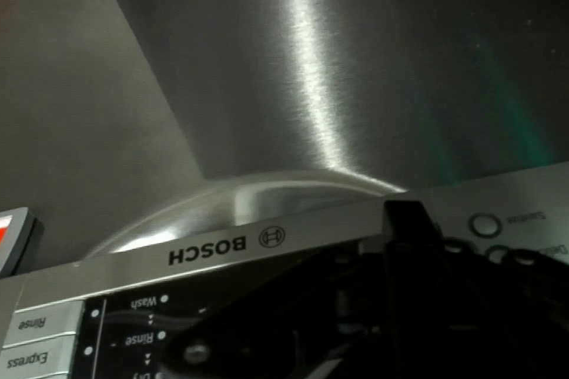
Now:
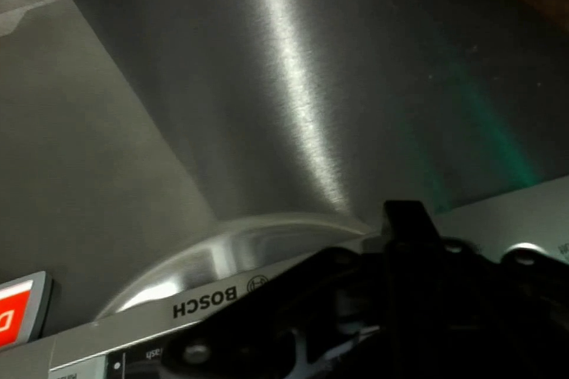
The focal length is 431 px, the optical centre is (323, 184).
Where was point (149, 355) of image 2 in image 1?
[134, 304]
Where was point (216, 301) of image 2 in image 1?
[220, 250]
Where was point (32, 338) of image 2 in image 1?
[2, 276]
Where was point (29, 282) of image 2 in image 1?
[7, 218]
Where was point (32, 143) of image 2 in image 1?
[34, 85]
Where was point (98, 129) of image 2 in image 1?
[107, 77]
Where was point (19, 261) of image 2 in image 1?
[1, 198]
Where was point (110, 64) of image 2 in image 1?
[127, 19]
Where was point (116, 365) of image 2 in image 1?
[93, 313]
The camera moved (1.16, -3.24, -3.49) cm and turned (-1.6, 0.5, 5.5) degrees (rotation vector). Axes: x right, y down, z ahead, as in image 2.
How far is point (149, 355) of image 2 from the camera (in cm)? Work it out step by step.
Same point in image 1: (134, 304)
Lens distortion: small
Without the rotation = (134, 304) rotated by (1.6, -0.5, -5.5) degrees = (143, 309)
Parallax in y = 309 - 355 = -46 px
Pixels from centre = 309 - 184 = 125 px
Depth = (focal length * move down - pixels from centre * move ahead) / parallax = (431 * (-3.24) - 125 * (-3.49)) / (-46) = (-1396.44 - (-436.25)) / (-46) = -960.19 / (-46) = 20.9 cm
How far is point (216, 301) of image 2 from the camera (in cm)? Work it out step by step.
Same point in image 1: (220, 250)
Lens distortion: small
Without the rotation = (220, 250) rotated by (1.6, -0.5, -5.5) degrees = (223, 248)
Parallax in y = 248 - 301 = -53 px
Pixels from centre = 248 - 184 = 64 px
Depth = (focal length * move down - pixels from centre * move ahead) / parallax = (431 * (-3.24) - 64 * (-3.49)) / (-53) = (-1396.44 - (-223.36)) / (-53) = -1173.08 / (-53) = 22.1 cm
